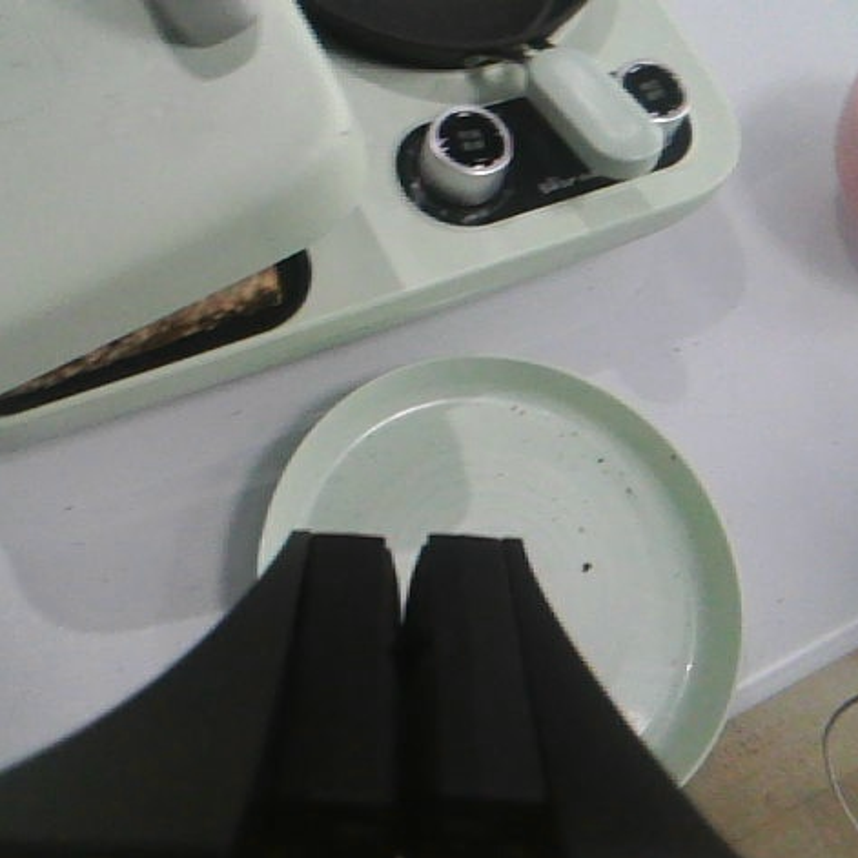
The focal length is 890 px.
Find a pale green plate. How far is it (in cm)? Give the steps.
Pixel: (498, 447)
Endpoints: (318, 420), (740, 637)
Size in pixels = √((740 − 318)² + (637 − 420)²) = 475 px
Physical size ≈ 17.9 cm
Distance from the camera = focal length × physical size ÷ size in pixels = 890 × 17.9 ÷ 475 = 33.5 cm
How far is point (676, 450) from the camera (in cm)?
35.9
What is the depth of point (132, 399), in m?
0.308
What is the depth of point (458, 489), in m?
0.355
